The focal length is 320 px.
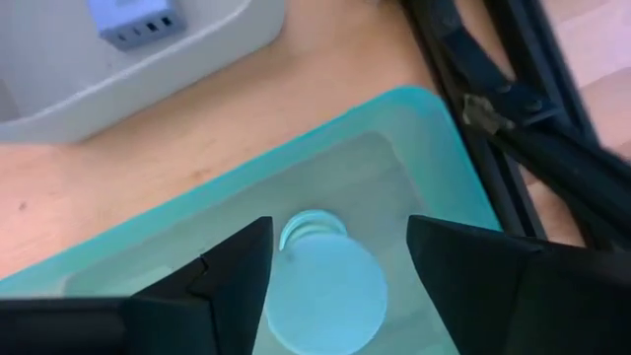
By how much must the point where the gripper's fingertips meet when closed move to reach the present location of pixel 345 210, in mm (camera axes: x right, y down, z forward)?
(10, 4, 103)

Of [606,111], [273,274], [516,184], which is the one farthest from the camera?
[606,111]

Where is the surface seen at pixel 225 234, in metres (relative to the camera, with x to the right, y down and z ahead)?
(-0.058, 0.037, 0.208)

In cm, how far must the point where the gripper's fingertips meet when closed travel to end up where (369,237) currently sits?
10.9

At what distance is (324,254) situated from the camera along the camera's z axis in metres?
0.10

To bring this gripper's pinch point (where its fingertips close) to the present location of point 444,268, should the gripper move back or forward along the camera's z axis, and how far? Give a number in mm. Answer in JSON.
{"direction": "back", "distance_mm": 24}

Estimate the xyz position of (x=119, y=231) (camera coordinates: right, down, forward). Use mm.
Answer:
(-125, 35, 204)

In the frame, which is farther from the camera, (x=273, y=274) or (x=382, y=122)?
(x=382, y=122)

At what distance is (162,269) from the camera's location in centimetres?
20.5

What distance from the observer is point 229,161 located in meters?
0.21

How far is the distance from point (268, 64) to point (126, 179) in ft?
0.39

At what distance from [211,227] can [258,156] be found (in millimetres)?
55

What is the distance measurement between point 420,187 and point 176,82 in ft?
0.56

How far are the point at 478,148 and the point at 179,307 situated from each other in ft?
0.66

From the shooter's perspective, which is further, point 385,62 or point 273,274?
point 385,62

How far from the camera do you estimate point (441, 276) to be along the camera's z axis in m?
0.09

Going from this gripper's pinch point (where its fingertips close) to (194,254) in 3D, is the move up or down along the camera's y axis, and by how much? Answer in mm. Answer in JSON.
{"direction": "down", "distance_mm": 32}

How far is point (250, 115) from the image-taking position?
20.8 centimetres

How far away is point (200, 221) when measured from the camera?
207 mm

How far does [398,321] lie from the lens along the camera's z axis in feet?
0.69

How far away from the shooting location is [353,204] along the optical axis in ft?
0.70

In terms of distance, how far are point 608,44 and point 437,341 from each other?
0.24 metres

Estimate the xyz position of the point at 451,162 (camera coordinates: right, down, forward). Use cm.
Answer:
(9.3, -1.0, 21.7)

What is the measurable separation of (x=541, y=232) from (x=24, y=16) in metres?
0.35

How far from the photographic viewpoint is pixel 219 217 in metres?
0.21

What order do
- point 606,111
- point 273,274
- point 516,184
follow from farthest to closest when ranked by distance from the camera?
point 606,111 > point 516,184 > point 273,274
